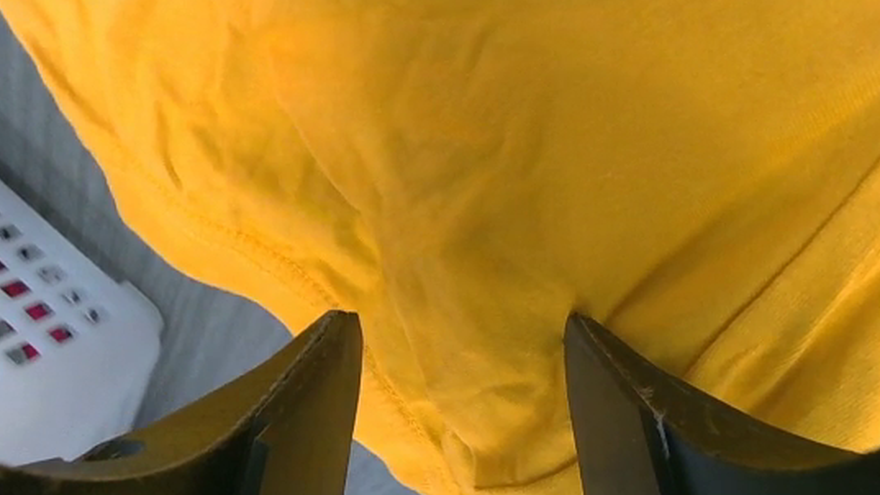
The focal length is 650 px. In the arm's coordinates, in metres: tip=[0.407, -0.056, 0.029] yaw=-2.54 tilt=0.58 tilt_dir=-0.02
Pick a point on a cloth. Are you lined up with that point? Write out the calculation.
Cloth: pixel (459, 97)
Where the gripper would land: (462, 326)
Offset right in the picture ≈ -0.003 m
Offset up in the picture ≈ 0.053 m
Picture right, in the arm's axes = (cos(yaw), sin(yaw)) = (cos(-2.54), sin(-2.54)) = (-0.824, -0.566)
Picture up, in the arm's axes = (-sin(yaw), cos(yaw)) = (0.566, -0.824)
Move = offset right × picture right + offset up × picture up = -0.003 × (-0.824, -0.566) + 0.053 × (0.566, -0.824) = (0.032, -0.042) m
Target = tip + move = (0.407, -0.056) + (0.032, -0.042) = (0.439, -0.098) m
Distance to move = √(0.032² + (-0.042)²) = 0.053 m
Lined up (within 0.02 m)? 0.053 ≥ 0.02, so no
